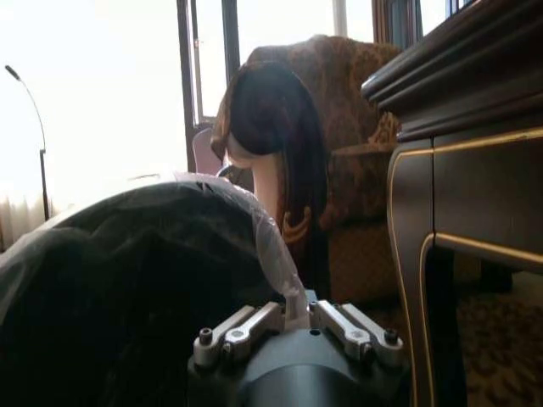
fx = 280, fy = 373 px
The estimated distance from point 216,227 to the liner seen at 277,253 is 57 millimeters.
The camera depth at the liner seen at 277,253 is 219 millimeters.
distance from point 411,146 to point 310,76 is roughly 1118 millimeters
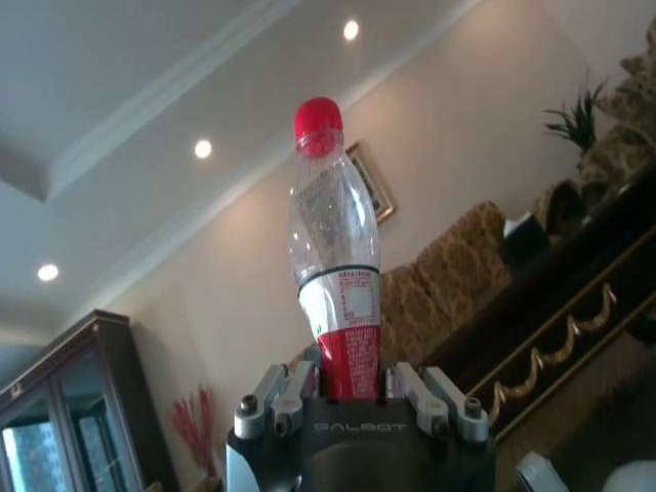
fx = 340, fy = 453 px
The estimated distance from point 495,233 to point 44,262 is 3564 millimeters.
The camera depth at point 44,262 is 2586 millimeters.
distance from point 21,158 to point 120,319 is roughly 1254 millimeters
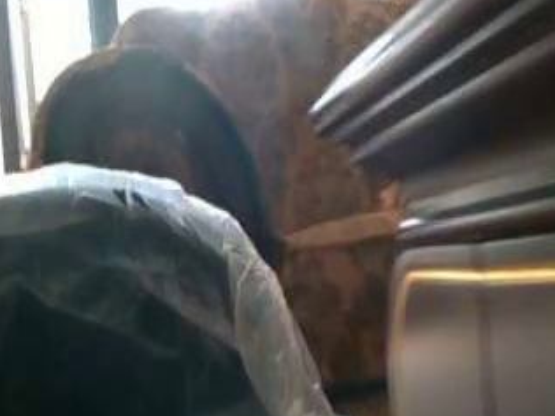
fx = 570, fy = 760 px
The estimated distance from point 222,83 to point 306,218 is 320 millimeters.
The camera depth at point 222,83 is 1406 millimeters.
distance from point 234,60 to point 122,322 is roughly 1247 millimeters
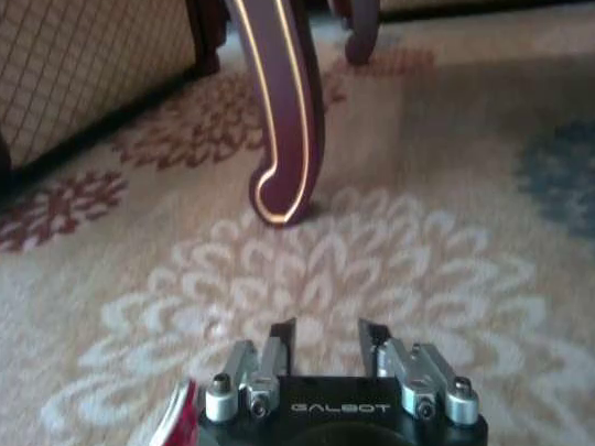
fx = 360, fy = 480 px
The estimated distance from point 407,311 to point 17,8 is 685 millimeters.
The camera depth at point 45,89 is 643 millimeters.
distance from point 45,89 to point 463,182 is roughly 699 millimeters
